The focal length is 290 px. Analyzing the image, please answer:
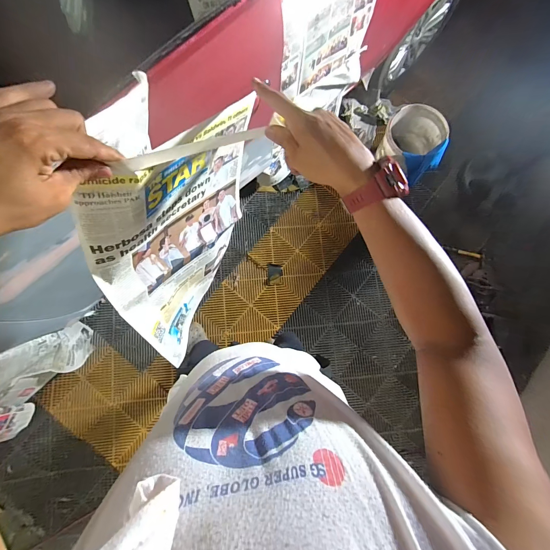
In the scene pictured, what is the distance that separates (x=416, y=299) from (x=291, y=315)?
4.056ft

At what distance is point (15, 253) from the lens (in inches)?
26.86

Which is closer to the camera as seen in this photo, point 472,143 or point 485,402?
point 485,402

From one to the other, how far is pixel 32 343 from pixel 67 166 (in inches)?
44.36

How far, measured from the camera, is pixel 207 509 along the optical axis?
21.7cm

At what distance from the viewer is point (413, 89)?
189.3cm

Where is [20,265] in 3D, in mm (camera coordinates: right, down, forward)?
(-637, -23, 717)

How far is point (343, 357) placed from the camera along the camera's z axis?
153.1 centimetres

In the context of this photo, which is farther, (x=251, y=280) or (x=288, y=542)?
(x=251, y=280)

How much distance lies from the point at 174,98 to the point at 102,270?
1.561 ft

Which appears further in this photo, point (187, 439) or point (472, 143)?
point (472, 143)

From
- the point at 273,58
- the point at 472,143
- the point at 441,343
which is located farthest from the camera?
the point at 472,143

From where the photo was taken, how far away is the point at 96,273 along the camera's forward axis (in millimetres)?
419

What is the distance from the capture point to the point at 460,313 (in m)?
0.31

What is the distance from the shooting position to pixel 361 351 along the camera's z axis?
4.969 feet

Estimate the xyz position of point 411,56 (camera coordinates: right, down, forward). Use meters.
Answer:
(0.796, -1.269, 1.670)

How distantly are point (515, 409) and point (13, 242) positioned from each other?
0.94m

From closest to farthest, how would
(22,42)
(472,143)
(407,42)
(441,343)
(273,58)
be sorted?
(441,343), (273,58), (22,42), (407,42), (472,143)

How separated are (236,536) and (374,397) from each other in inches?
56.49

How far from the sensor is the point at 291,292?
1.58 meters

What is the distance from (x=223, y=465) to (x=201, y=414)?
8.6cm

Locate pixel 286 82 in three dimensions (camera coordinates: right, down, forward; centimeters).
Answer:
(3.9, -62.9, 93.9)

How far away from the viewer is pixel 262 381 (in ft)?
1.24
